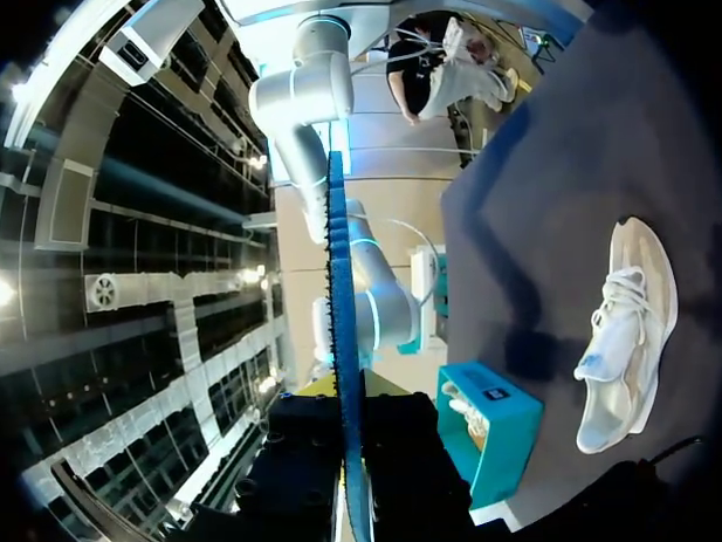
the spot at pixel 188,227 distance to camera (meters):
4.71
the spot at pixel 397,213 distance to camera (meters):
2.19
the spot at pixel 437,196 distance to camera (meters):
2.16
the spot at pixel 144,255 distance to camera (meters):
3.49
